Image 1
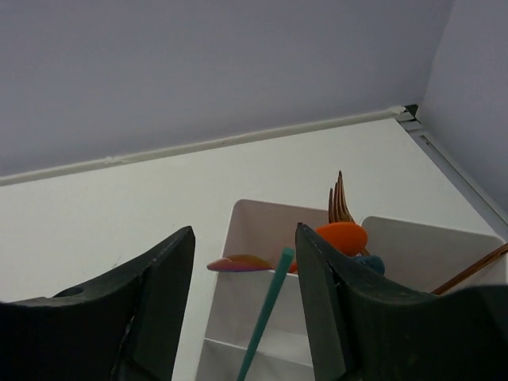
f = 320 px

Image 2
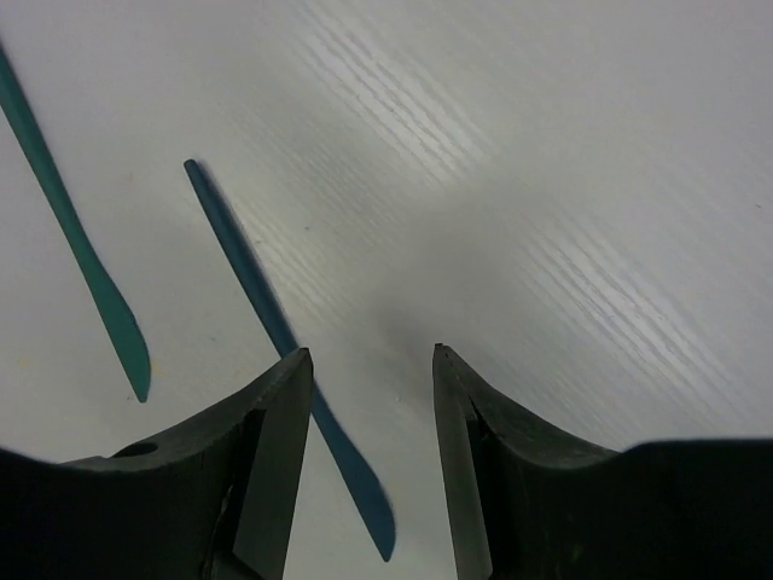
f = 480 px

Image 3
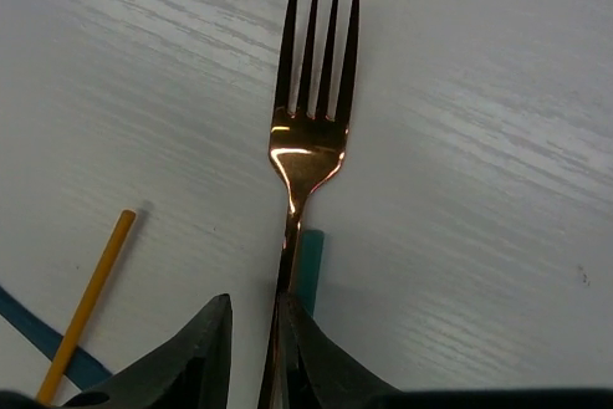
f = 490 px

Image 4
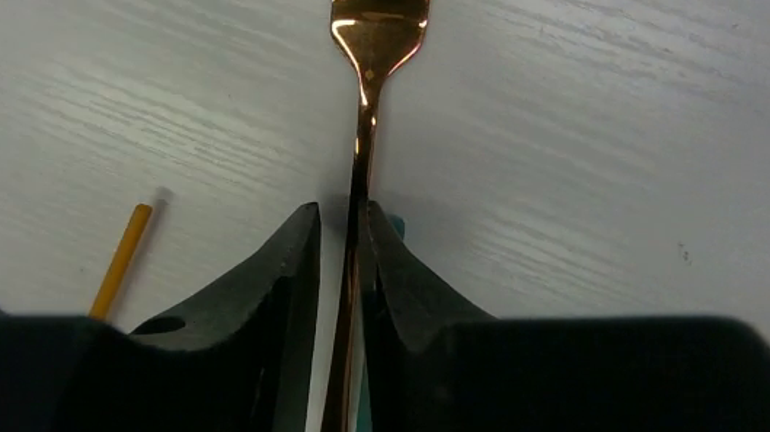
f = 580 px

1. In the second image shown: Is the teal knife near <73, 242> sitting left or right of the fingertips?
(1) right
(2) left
(2)
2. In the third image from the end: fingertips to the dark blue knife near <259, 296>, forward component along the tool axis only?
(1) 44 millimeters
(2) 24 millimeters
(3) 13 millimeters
(1)
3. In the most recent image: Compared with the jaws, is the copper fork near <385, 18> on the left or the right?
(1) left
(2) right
(2)
